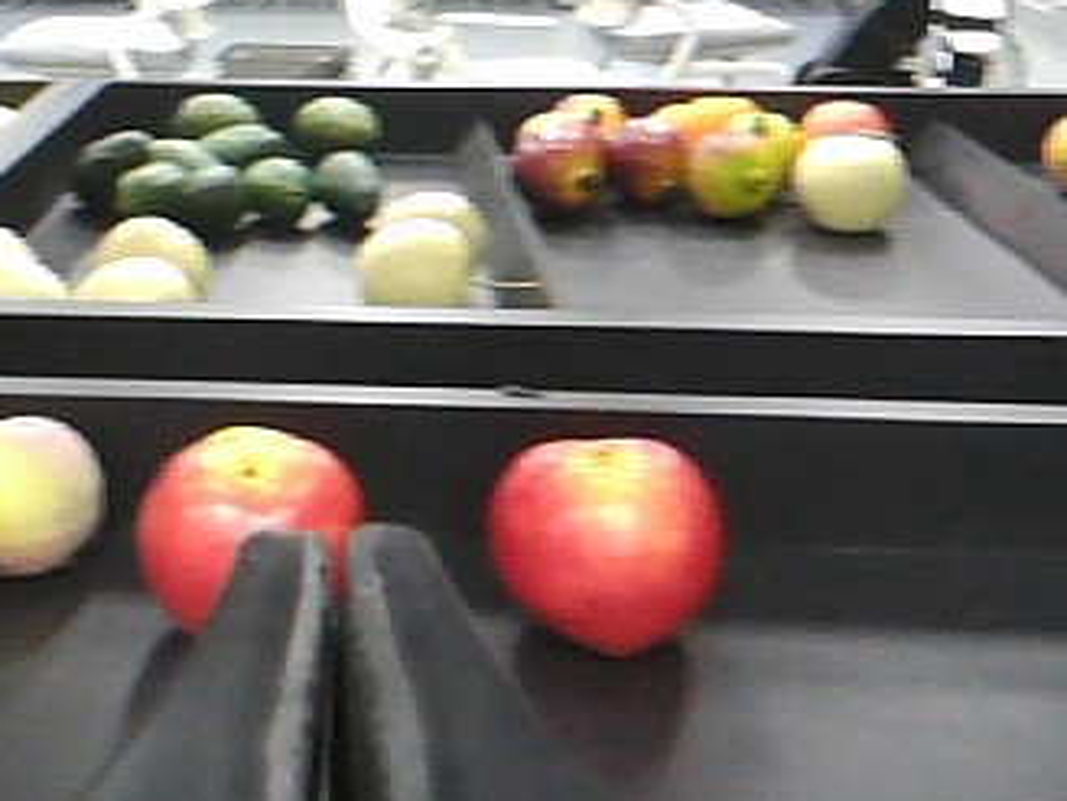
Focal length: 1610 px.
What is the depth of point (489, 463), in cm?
80.0
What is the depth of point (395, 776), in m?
0.084
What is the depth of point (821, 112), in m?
1.465
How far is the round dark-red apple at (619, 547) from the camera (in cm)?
68.3
